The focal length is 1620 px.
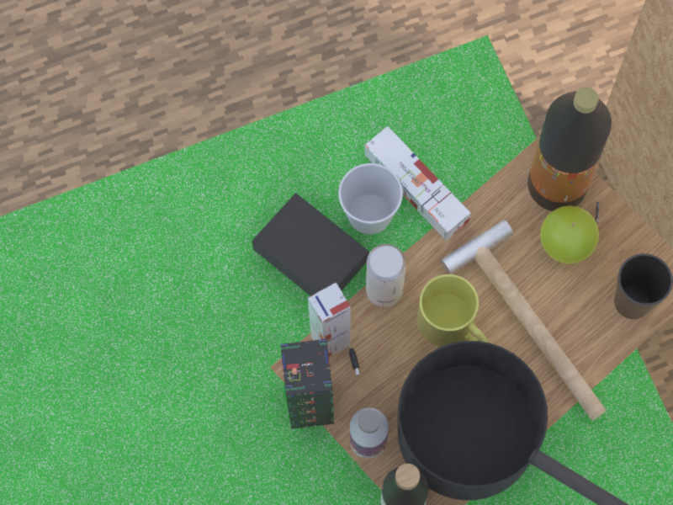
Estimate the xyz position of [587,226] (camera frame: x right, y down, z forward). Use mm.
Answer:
(354, -36, 2284)

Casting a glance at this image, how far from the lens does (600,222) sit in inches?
93.00

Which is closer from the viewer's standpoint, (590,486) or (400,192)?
(590,486)

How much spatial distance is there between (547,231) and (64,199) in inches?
27.75

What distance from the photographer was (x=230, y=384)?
7.520 ft

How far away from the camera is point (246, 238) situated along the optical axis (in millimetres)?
2361

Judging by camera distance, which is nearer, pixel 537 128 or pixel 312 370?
pixel 312 370

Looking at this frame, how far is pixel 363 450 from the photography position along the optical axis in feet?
7.245

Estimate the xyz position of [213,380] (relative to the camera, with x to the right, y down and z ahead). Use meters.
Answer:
(-0.174, 0.180, 2.294)

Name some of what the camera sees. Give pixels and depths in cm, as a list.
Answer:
- box [310,247]: 231.0 cm
- pot [479,423]: 226.5 cm

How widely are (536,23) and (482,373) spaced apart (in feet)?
3.891

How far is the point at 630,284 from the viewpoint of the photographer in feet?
7.628

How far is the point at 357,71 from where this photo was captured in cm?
324.2

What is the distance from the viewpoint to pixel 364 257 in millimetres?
2314

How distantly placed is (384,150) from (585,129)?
13.81 inches

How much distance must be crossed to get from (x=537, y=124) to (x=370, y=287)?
104.7cm

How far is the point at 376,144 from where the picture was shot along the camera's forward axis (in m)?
2.362

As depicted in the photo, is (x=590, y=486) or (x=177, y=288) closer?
(x=590, y=486)
